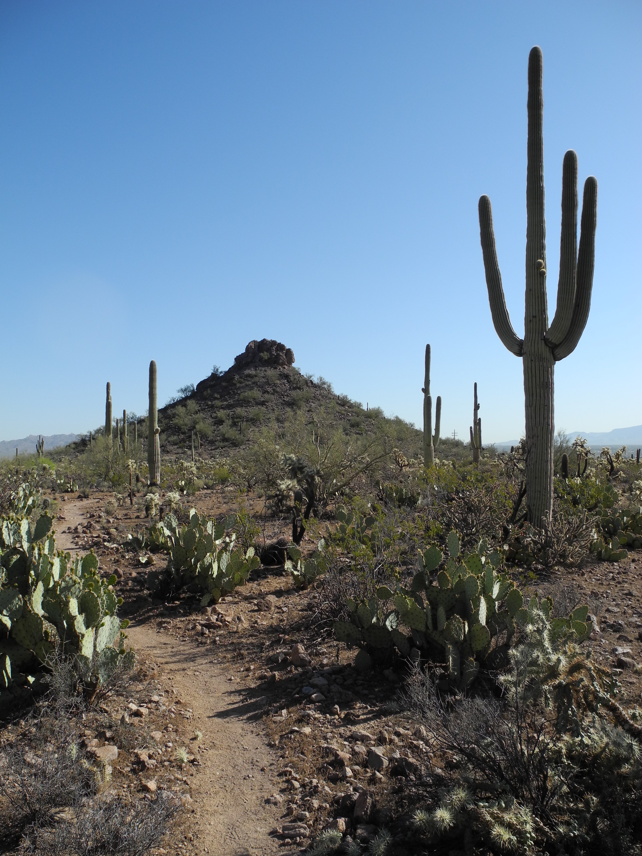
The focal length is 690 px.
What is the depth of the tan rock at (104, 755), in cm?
366.0
